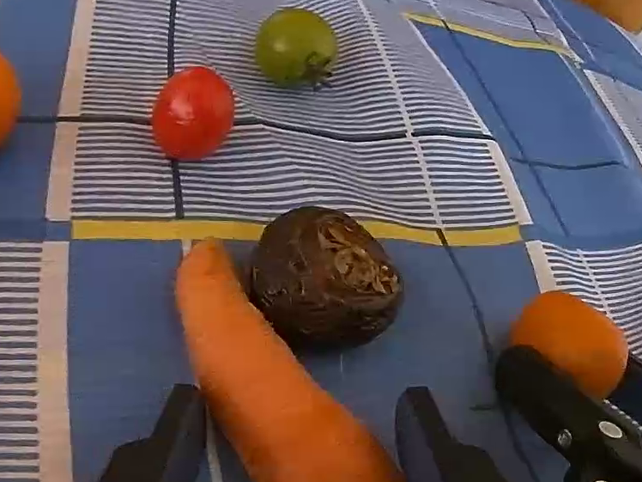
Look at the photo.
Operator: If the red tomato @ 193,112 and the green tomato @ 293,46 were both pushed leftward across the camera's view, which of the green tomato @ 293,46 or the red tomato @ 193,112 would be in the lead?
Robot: the red tomato
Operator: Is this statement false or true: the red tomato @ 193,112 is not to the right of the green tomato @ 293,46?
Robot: true
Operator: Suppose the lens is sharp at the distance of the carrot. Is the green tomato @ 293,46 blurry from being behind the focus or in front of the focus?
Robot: behind the focus
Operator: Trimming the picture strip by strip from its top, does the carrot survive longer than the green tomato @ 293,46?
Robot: yes
